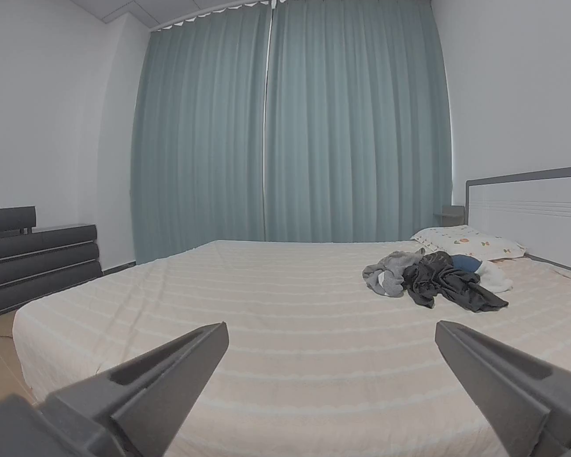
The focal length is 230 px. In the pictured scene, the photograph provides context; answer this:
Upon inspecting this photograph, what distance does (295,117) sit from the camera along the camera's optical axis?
1886mm

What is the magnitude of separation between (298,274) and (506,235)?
1.192 meters

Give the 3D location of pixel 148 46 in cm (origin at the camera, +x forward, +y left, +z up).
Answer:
(218.0, 182.5, 219.1)

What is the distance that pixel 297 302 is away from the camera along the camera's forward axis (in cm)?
68.9

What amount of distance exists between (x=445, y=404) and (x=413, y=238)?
1.457m

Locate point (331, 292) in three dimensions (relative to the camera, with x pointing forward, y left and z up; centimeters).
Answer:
(73.8, -15.0, -21.6)

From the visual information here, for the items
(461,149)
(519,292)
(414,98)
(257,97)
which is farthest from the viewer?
(257,97)

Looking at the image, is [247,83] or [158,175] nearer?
[247,83]

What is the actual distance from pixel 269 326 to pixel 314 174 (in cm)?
155.9

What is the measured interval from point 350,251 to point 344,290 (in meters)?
0.621

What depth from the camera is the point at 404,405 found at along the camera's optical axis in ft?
0.890

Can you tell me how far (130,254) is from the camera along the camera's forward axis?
8.089 feet

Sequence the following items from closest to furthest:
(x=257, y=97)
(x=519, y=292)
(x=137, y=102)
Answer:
(x=519, y=292), (x=257, y=97), (x=137, y=102)

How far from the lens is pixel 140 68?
7.170 ft

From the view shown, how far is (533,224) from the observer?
0.704m

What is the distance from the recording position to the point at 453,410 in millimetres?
229

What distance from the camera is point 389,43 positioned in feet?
5.227

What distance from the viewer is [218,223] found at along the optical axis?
2180 millimetres

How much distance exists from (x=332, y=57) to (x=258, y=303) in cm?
213.0

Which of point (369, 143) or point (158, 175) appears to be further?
point (158, 175)

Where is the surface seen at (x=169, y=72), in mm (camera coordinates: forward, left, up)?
(2138, 1365, 1685)

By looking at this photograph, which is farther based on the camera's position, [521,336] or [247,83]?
[247,83]

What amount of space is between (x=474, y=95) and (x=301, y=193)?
5.271ft
